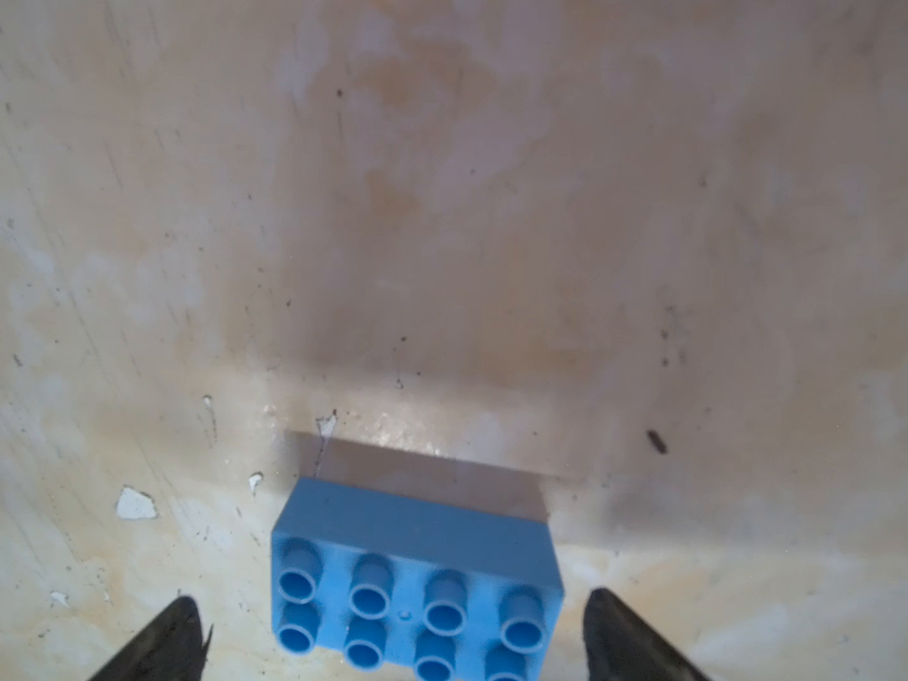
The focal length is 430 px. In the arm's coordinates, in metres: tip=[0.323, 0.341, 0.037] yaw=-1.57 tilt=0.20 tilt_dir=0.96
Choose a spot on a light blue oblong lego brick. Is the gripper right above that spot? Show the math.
Light blue oblong lego brick: at (416, 593)
Going straight down, the gripper lands at: (394, 613)
Offset right in the picture ~ 0.004 m
Offset up in the picture ~ 0.004 m
Picture right, in the arm's axes = (cos(yaw), sin(yaw)) = (cos(-1.57), sin(-1.57)) = (0.001, -1.000)
Picture up, in the arm's axes = (-sin(yaw), cos(yaw)) = (1.000, 0.001)
Move = offset right * picture right + offset up * picture up = 0.004 * (0.001, -1.000) + 0.004 * (1.000, 0.001) = (0.004, -0.004) m
Goal = tip + move = (0.323, 0.341) + (0.004, -0.004) = (0.327, 0.337) m
Length of the move = sqrt(0.004**2 + (-0.004)**2) = 0.006 m
Lined up (within 0.02 m)? 0.006 < 0.02, so yes
